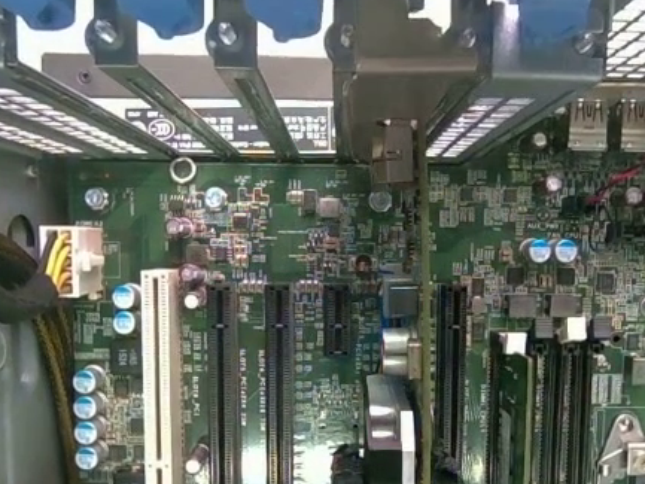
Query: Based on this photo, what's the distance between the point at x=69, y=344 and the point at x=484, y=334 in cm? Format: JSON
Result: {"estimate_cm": 14.9}
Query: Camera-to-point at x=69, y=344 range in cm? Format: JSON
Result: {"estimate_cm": 21.3}
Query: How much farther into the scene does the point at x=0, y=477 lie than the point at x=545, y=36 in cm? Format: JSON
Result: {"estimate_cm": 8.4}
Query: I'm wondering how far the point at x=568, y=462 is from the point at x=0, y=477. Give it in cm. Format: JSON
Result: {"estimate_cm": 19.2}
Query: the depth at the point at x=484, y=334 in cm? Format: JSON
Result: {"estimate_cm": 20.9}
